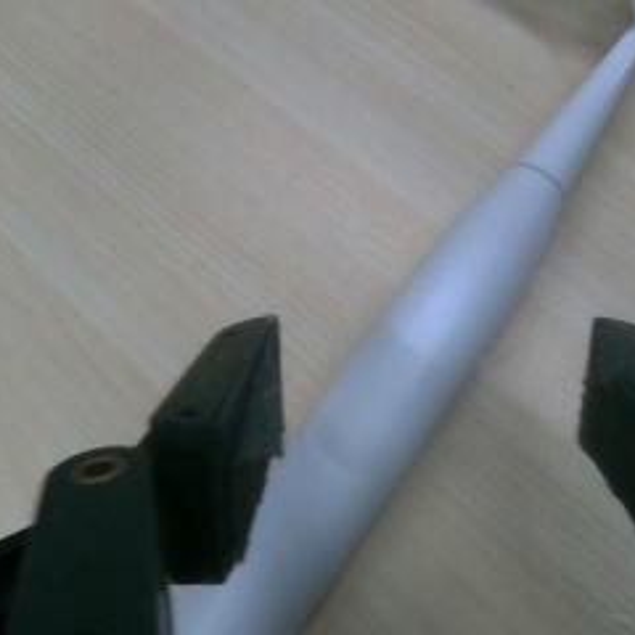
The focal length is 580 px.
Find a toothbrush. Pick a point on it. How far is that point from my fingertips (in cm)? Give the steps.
Where the fingertips would meet: pixel (425, 361), depth ≈ 11.2 cm
Toothbrush: pixel (355, 445), depth ≈ 13.0 cm
Forward = object depth - fingertip depth = 13.0 - 11.2 = 1.8 cm
Right of the fingertips ≈ -1.4 cm
Down from the fingertips ≈ 2.0 cm
Total distance = √(forward² + right² + down²) = √(1.8² + (-1.4)² + 2.0²) = 3.0 cm
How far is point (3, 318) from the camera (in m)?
0.160
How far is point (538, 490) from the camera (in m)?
0.133
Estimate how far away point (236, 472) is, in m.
0.071
